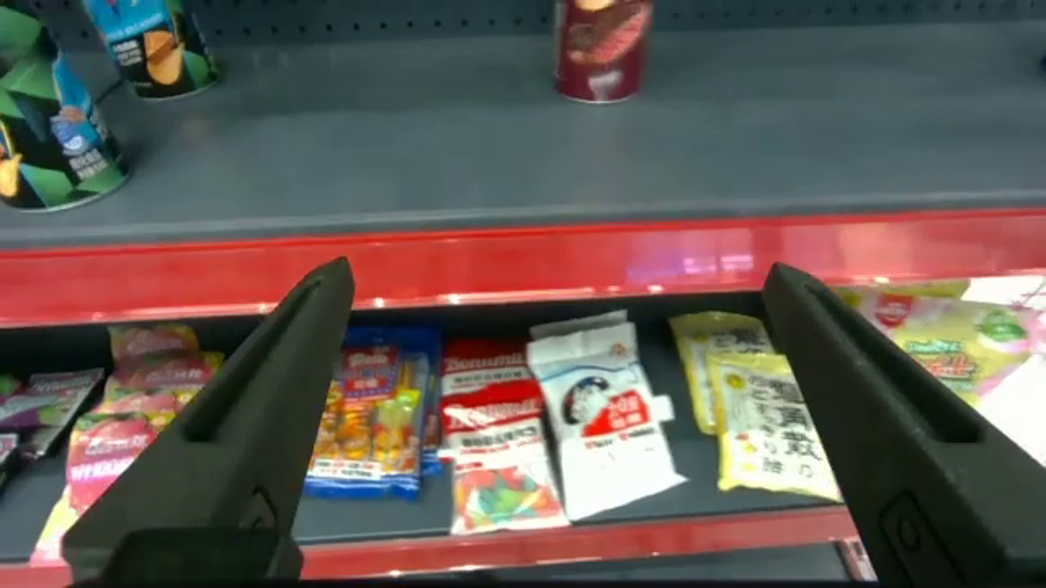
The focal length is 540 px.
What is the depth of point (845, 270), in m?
0.300
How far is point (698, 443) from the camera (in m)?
0.657
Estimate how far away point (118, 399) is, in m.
0.669
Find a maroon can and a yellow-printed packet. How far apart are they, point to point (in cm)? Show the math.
Maroon can: at (600, 25), depth ≈ 35.7 cm
Yellow-printed packet: at (772, 454), depth ≈ 62.6 cm
Gap across the image ≈ 43.5 cm
Depth gap = 62.6 - 35.7 = 26.9 cm
Total distance = √(gap across the image² + depth gap²) = √(43.5² + 26.9²) = 51.1 cm
